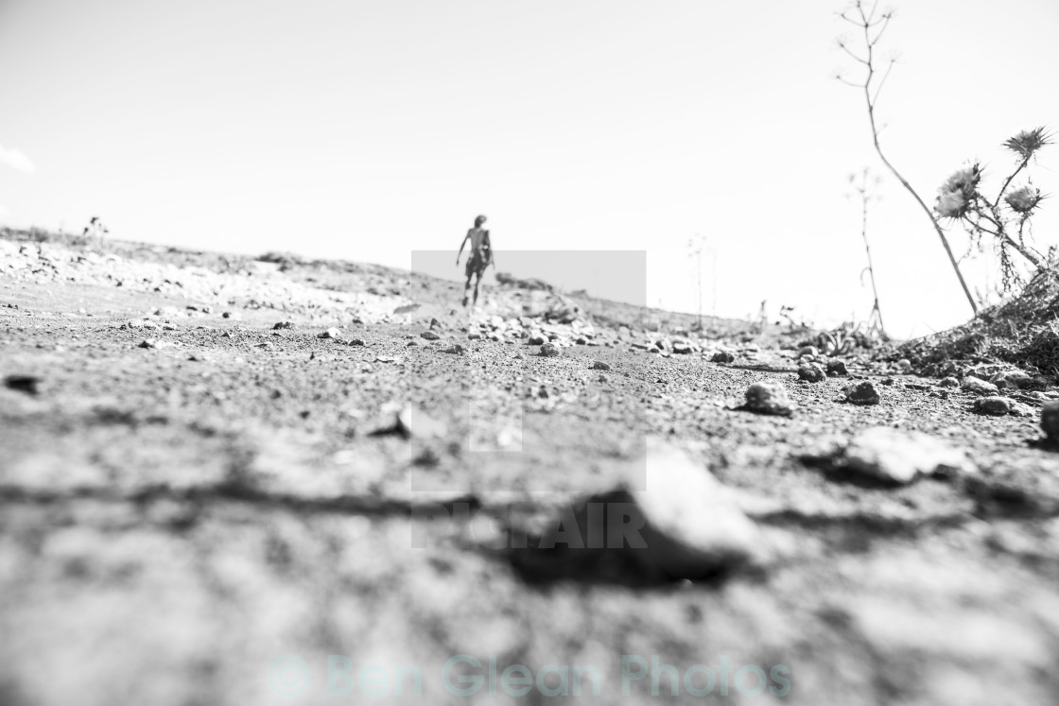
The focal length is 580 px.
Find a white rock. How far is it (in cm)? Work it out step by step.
Location: (691, 515)
Endpoints: (647, 446), (728, 564)
Size in pixels = √((728 − 647)² + (564 − 446)²) = 143 px
Actual size ≈ 5.3 cm
Distance from the camera = focal length × actual size ÷ size in pixels = 580 × 5.3 ÷ 143 = 21.5 cm
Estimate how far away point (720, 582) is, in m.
0.204
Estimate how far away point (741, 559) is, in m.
0.209
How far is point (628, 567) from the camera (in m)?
0.209
